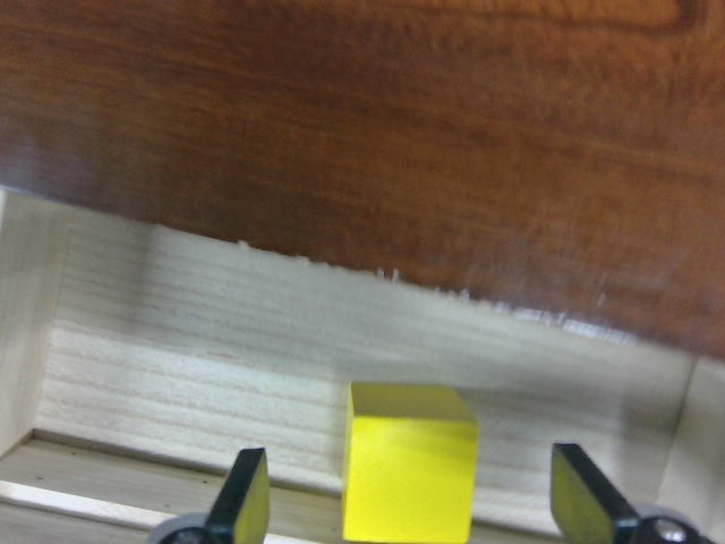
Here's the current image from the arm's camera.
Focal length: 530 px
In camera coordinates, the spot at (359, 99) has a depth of 19 centimetres.
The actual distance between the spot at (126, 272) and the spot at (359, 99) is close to 14 centimetres.
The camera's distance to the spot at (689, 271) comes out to 20 centimetres.
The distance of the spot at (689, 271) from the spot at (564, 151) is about 7 centimetres.
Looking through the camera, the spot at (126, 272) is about 25 centimetres away.
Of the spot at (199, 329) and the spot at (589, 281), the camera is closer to the spot at (589, 281).
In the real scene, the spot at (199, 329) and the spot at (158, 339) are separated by 2 centimetres, point to point.
